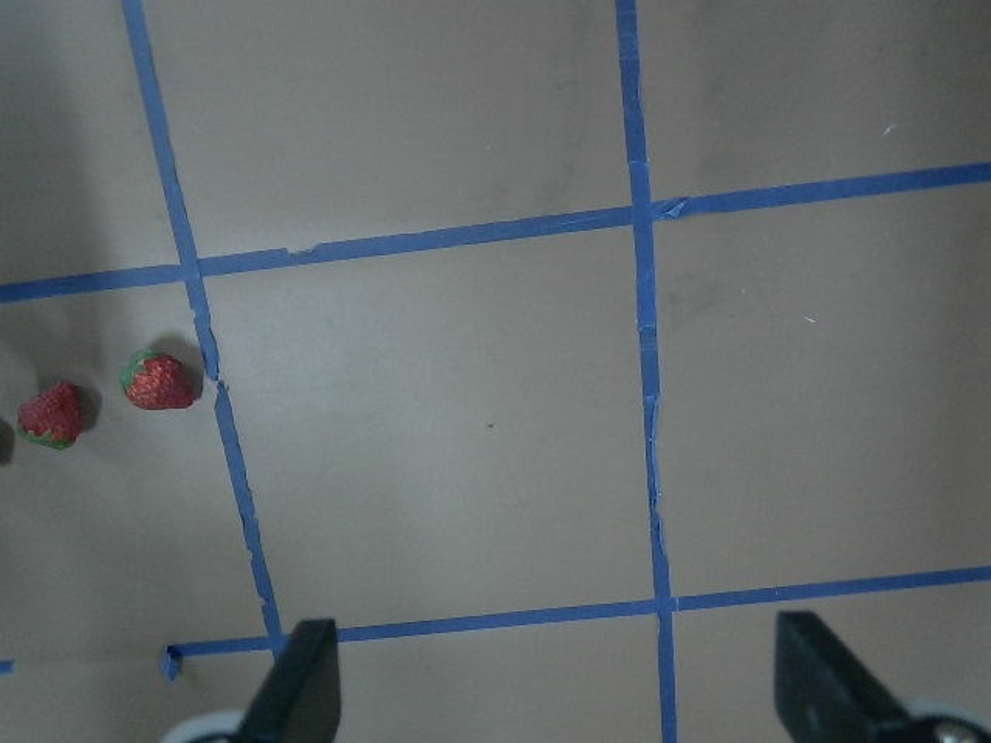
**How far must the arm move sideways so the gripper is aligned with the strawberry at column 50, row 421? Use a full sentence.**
The side-to-side move that centers the gripper on the strawberry at column 50, row 421 is 0.25 m to the left.

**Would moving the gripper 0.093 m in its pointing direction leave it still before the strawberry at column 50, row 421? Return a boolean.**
True

